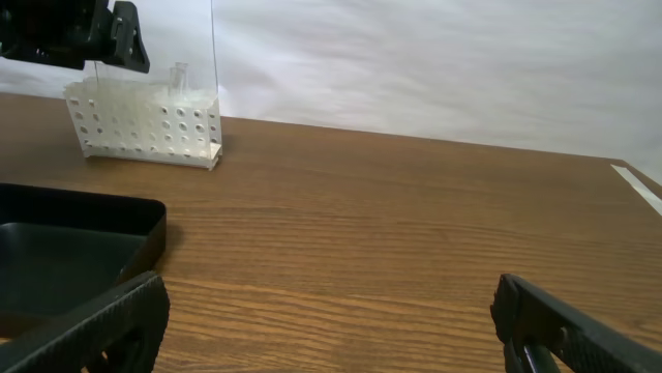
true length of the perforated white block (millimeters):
196
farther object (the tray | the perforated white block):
perforated white block
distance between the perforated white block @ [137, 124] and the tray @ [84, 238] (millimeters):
176
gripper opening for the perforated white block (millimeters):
102
